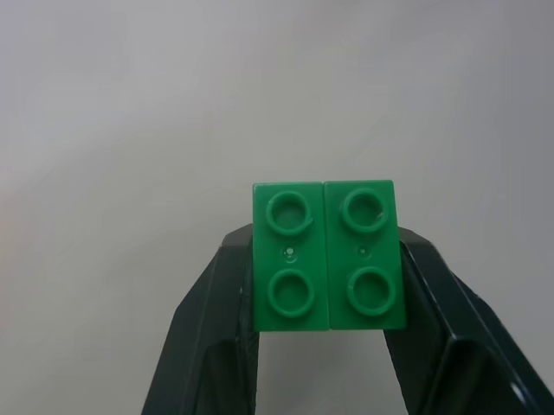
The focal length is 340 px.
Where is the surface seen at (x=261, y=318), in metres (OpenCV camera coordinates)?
(-0.003, 0.024, 0.073)

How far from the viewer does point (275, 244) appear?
77 mm

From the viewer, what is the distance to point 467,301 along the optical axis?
6.3 centimetres

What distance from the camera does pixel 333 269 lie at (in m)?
0.075

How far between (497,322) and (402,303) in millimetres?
17

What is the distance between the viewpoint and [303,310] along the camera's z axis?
0.071m

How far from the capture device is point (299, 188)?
3.13 inches

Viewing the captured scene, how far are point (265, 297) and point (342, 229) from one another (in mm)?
23

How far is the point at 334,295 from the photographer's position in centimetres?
7.4

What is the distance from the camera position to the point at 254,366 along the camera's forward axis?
7.5 cm

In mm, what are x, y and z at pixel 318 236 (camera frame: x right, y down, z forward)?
(9, 6, 77)

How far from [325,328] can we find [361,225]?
24 mm

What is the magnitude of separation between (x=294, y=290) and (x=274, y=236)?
0.013 m

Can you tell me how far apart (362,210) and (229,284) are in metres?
0.034

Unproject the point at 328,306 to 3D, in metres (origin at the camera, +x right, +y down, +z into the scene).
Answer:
(0.011, 0.021, 0.074)

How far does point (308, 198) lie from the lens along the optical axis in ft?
0.259

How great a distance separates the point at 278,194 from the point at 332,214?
0.043ft

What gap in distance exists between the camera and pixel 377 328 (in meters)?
0.071
